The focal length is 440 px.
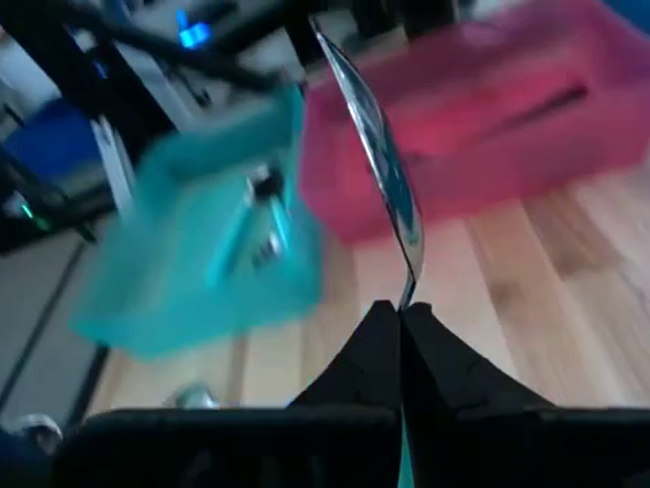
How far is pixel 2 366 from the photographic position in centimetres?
195.5

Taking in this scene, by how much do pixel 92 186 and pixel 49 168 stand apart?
177.1 cm

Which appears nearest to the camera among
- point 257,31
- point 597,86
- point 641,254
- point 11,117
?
point 641,254

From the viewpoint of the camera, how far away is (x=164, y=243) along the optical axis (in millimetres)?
472

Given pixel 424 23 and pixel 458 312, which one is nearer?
pixel 458 312

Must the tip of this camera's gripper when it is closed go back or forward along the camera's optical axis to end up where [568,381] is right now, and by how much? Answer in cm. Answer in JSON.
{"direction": "forward", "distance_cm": 11.2}

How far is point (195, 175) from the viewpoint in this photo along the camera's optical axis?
1.729ft

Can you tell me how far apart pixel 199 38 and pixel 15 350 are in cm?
189.5

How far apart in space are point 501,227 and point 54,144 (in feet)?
7.326

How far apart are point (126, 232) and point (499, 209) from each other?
344 millimetres

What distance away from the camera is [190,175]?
52.7cm

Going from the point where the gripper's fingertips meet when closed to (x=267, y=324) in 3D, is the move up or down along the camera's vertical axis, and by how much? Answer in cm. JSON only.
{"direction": "down", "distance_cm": 4.3}

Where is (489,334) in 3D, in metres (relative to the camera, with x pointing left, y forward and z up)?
(-0.099, 0.257, -0.054)

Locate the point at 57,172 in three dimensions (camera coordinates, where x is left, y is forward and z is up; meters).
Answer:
(1.250, 2.119, 0.334)

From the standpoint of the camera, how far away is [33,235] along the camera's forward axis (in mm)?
613

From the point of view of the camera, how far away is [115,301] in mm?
405

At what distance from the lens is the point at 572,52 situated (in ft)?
1.302

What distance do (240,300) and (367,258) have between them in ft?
0.330

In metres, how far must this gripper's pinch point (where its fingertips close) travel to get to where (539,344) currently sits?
0.172

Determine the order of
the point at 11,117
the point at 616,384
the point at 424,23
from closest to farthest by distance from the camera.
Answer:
the point at 616,384 < the point at 424,23 < the point at 11,117

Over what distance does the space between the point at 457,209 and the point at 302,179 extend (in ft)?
0.391

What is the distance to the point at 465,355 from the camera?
0.073 m

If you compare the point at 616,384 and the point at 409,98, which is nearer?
the point at 616,384

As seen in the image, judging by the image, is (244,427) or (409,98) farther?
(409,98)

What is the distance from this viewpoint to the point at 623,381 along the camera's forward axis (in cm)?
20.9

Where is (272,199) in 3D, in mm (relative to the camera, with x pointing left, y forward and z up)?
(52, 449, 45)

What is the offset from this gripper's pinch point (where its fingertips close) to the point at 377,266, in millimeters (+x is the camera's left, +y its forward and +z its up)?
(-23, 222, 2)
